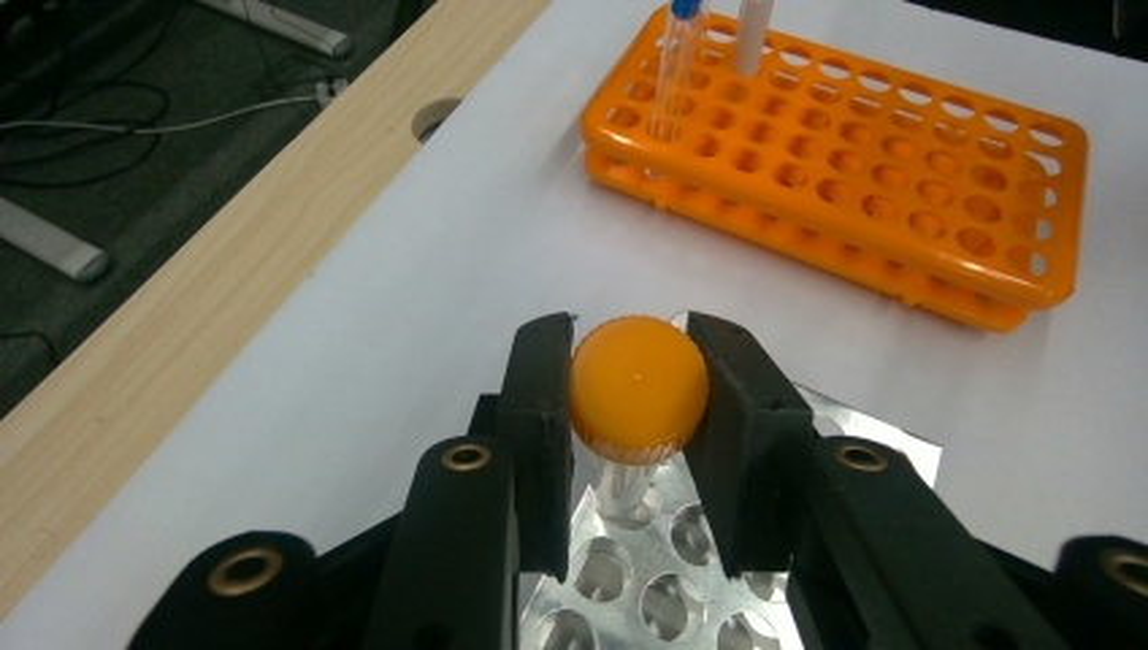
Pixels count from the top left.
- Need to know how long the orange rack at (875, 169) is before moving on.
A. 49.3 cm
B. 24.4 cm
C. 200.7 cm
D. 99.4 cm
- B. 24.4 cm
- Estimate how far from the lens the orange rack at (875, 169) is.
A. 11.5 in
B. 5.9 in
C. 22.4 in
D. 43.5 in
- A. 11.5 in
